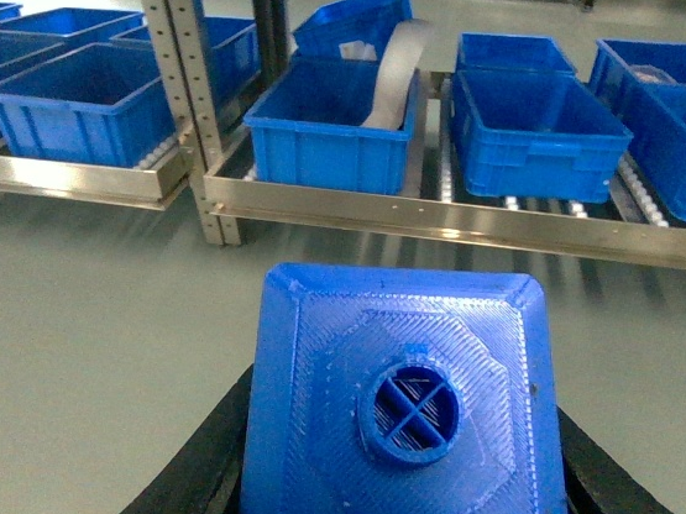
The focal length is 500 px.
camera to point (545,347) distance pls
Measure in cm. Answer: 7.2
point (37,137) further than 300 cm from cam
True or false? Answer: false
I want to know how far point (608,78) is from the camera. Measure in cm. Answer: 157.4
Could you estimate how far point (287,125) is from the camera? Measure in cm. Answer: 103.3
